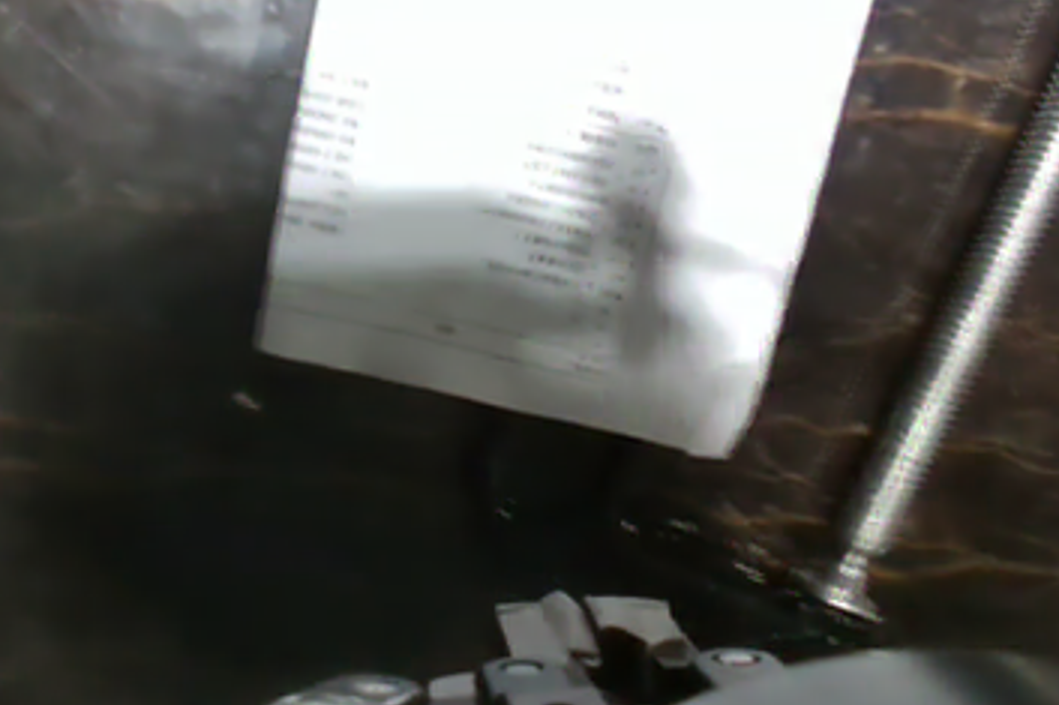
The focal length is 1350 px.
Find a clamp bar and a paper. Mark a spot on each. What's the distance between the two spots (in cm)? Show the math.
Clamp bar: at (1015, 259), depth ≈ 40.8 cm
Paper: at (598, 82), depth ≈ 39.5 cm
Difference across the image ≈ 13.6 cm
Depth difference = 40.8 − 39.5 = 1.3 cm
Total distance = √(difference across the image² + depth difference²) = √(13.6² + 1.3²) = 13.7 cm
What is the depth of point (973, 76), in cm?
41.0
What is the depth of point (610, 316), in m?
0.404
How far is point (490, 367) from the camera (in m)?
0.408
